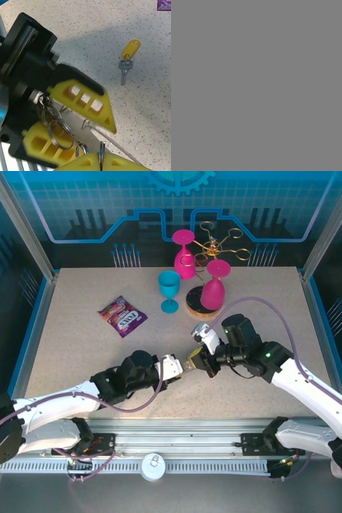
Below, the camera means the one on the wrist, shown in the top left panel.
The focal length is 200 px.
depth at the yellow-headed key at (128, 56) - 37.1 centimeters
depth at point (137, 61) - 36.4 centimeters
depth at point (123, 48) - 38.6 centimeters
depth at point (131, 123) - 31.5 centimeters
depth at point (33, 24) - 13.7 centimeters
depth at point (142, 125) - 30.8 centimeters
